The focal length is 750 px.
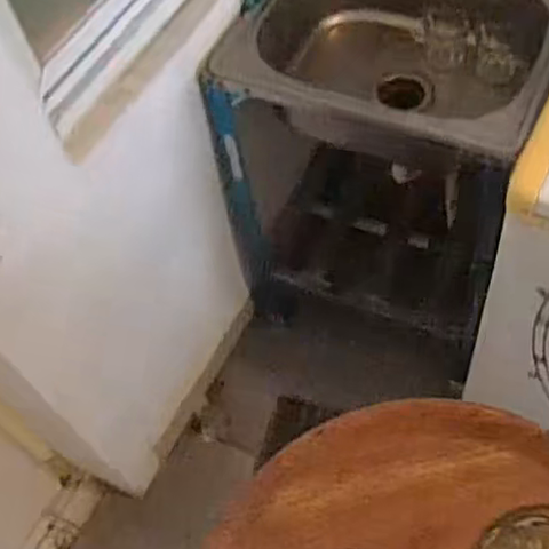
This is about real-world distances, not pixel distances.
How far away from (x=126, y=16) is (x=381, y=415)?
2.464 feet

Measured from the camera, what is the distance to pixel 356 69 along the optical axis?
130.4cm

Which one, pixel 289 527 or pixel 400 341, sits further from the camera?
pixel 400 341

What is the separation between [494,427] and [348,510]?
0.359ft

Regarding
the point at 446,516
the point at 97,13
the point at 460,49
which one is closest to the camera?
the point at 446,516

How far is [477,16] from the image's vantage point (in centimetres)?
119.0

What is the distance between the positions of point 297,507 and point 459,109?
94.6 centimetres

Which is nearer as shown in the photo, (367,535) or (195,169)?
(367,535)

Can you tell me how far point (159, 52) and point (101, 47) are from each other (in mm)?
97

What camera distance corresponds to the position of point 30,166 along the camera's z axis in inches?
37.98

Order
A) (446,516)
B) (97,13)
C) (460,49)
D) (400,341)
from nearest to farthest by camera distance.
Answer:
(446,516)
(97,13)
(460,49)
(400,341)

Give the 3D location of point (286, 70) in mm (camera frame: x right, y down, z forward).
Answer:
(21, -330, 1219)

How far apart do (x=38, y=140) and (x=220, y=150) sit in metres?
0.38

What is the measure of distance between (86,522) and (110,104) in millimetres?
917

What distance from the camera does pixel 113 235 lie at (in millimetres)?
1184

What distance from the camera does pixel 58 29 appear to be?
96.5cm

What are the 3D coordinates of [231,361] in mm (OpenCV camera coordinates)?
(-91, 192, 1658)

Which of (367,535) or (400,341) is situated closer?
(367,535)

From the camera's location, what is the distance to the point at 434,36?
1.24 m

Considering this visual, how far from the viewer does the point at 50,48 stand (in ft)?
3.18

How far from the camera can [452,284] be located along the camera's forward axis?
5.208 ft

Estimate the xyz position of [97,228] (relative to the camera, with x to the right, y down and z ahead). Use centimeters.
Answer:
(-26.1, -6.9, 114.8)

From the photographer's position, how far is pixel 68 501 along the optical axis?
1564 millimetres
